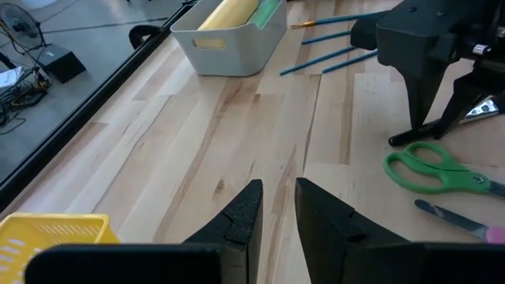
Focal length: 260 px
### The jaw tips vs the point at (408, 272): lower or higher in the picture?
Higher

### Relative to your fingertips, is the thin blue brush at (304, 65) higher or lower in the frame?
Higher

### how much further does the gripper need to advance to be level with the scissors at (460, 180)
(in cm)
9.5 centimeters

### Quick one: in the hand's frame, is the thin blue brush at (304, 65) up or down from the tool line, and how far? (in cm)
3.6 centimeters up

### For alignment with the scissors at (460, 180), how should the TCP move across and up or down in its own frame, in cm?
16.4 centimeters right, 4.6 centimeters down

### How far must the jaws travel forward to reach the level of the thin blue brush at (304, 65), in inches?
11.9 inches

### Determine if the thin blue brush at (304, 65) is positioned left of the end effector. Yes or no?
No

